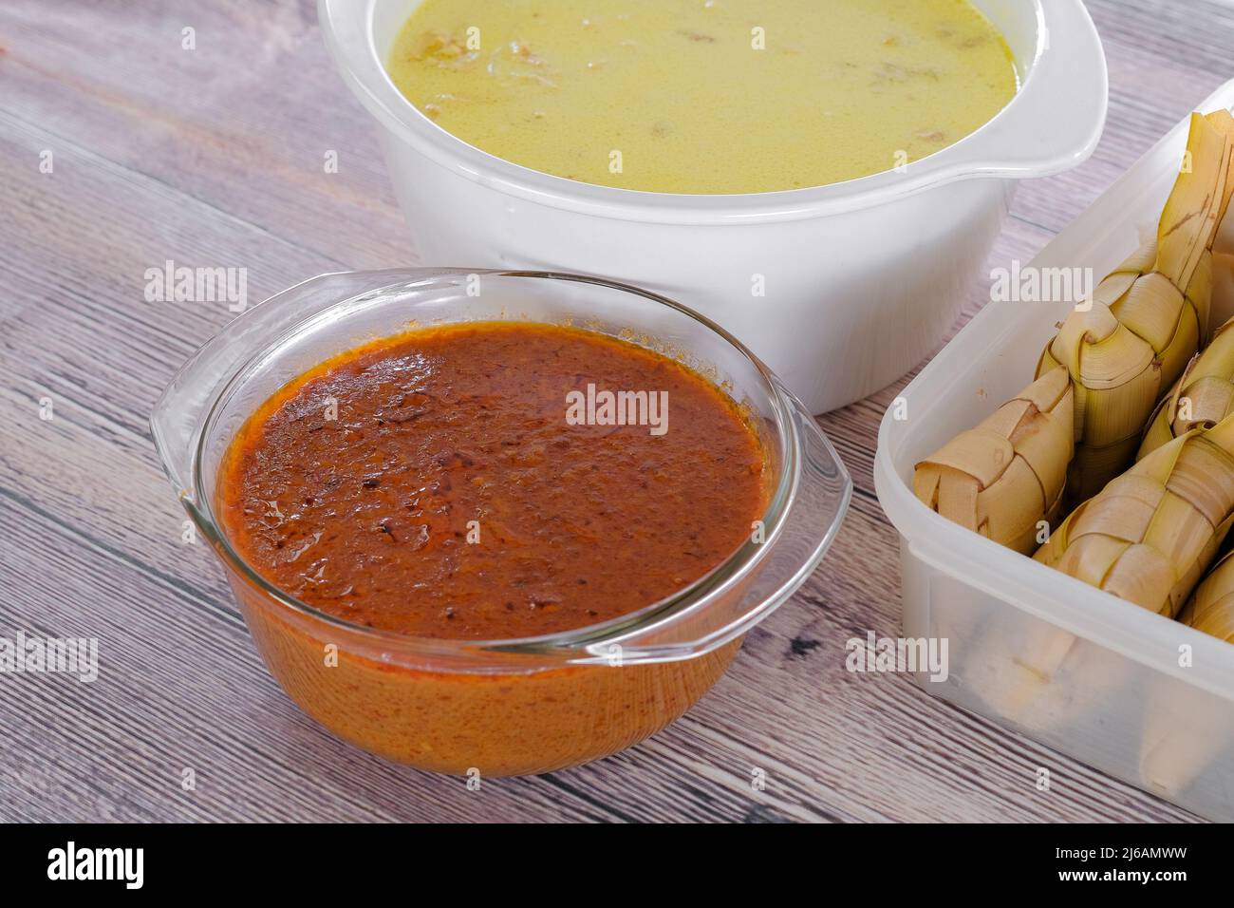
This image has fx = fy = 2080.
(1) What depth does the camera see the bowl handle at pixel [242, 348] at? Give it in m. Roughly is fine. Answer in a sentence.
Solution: The bowl handle at pixel [242, 348] is at a depth of 0.71 m.
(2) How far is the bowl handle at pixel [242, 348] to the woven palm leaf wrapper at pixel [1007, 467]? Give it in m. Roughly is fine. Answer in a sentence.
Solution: As the crow flies, the bowl handle at pixel [242, 348] to the woven palm leaf wrapper at pixel [1007, 467] is 0.26 m.
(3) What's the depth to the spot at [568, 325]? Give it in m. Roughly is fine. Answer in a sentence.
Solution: From the lens, the spot at [568, 325] is about 0.73 m away.
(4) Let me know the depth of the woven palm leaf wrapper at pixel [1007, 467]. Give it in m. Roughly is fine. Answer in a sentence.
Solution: In camera coordinates, the woven palm leaf wrapper at pixel [1007, 467] has a depth of 0.66 m.
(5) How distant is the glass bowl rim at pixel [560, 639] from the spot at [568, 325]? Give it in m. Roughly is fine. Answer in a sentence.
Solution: A straight line from the spot at [568, 325] to the glass bowl rim at pixel [560, 639] would be 0.16 m long.
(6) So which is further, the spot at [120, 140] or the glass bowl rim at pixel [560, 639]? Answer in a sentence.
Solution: Checking the spot at [120, 140] against the glass bowl rim at pixel [560, 639], the farther from the camera turns out to be the spot at [120, 140].
